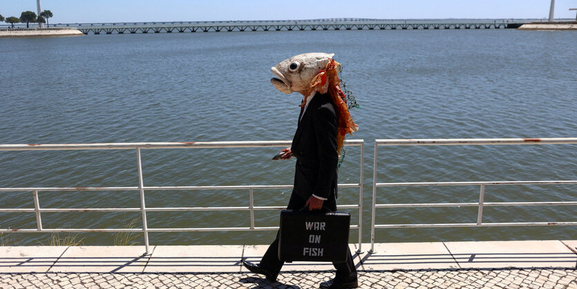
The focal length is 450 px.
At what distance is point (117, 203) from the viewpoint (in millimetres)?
11297

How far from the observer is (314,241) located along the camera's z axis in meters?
3.92

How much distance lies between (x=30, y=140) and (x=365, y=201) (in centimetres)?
1328

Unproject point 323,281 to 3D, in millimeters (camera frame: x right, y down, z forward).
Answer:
(325, 1284, 4254)

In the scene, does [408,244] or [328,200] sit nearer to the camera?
[328,200]

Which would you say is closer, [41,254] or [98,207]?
[41,254]

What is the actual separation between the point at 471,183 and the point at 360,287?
5.14ft

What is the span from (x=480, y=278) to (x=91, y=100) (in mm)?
24216

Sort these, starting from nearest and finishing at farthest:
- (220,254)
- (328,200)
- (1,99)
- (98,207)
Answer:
(328,200) < (220,254) < (98,207) < (1,99)

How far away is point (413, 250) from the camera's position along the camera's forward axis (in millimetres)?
4805

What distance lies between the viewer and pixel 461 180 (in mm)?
12148

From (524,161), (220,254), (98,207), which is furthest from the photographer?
(524,161)

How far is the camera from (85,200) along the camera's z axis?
11484 mm

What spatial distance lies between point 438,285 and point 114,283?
2976 mm

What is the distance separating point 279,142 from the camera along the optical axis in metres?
4.42

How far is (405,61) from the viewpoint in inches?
1704

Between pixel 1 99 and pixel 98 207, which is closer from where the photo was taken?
pixel 98 207

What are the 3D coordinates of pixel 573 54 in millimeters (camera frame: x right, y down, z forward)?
(28716, -9004, 45500)

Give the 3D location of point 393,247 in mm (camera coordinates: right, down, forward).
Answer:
(1144, 1118, 4926)

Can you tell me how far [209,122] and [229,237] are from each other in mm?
10478

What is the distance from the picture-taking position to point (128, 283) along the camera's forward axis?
4195mm

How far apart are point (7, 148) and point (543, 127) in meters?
18.1

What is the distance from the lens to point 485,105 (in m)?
21.3
